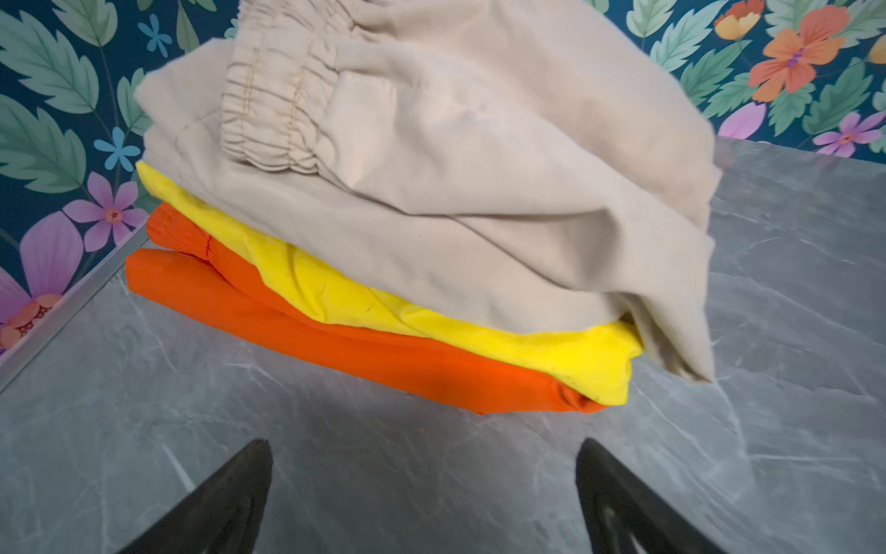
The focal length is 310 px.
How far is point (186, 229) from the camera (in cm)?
16.3
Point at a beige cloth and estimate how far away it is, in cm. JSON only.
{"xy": [481, 148], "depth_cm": 11.0}
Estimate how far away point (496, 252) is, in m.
0.122
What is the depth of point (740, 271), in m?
0.244
